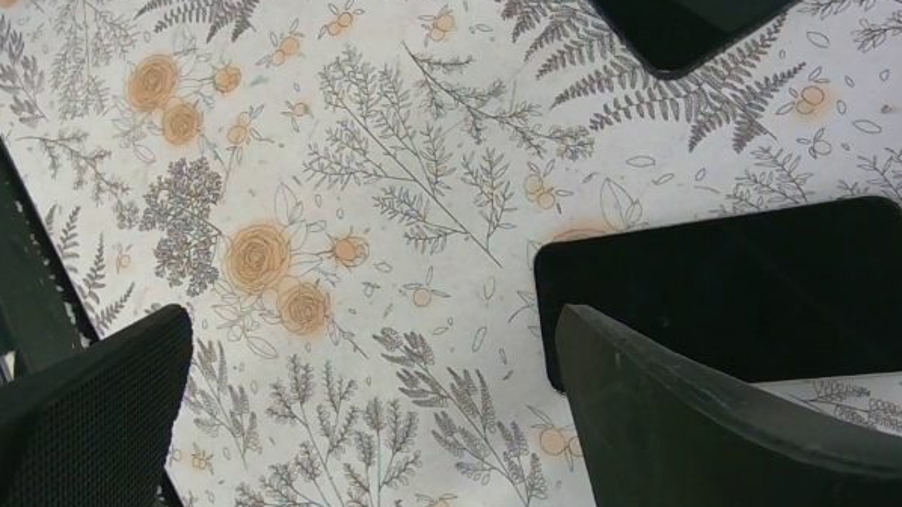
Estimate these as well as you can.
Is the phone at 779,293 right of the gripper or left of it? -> Right
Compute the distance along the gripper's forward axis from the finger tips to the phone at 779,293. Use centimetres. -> 7.0cm
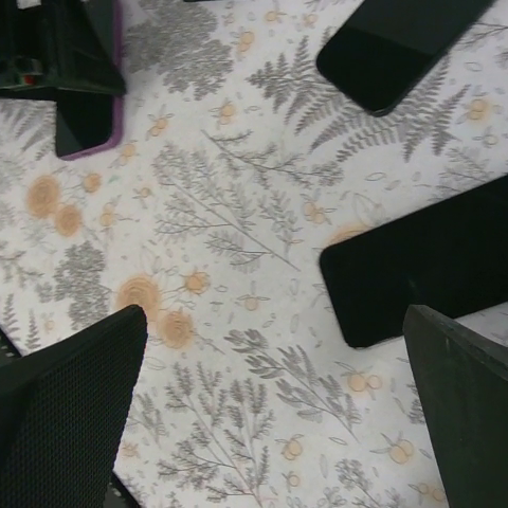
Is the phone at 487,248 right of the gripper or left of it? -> Right
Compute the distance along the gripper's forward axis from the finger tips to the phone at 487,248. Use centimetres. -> 9.2cm
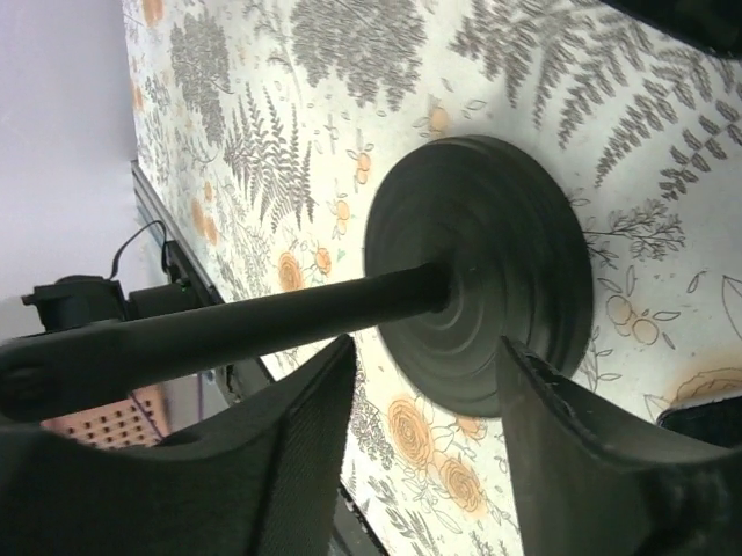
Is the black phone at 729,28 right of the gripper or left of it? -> Right
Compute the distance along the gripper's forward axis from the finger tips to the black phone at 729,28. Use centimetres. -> 3.8cm
